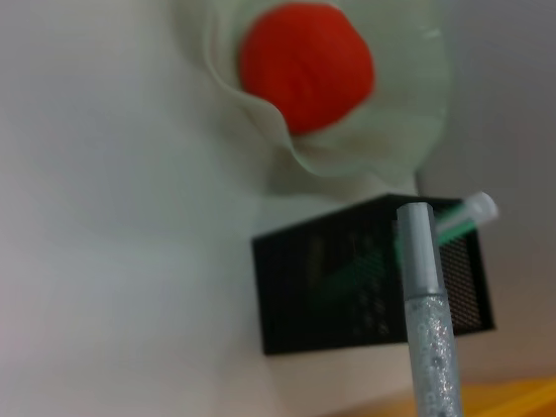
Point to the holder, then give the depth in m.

(369, 289), 0.296 m

